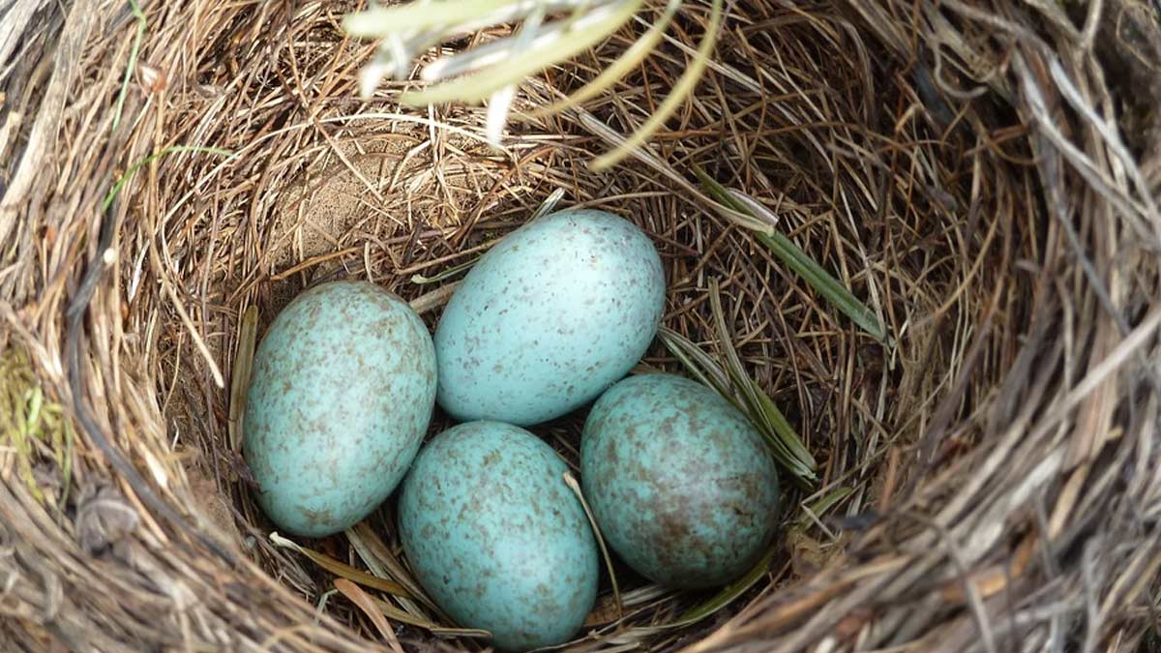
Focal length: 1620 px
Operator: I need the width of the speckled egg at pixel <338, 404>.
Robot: 2.0 cm
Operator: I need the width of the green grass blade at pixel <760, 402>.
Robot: 0.3 cm
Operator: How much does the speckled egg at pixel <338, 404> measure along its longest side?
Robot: 2.8 cm
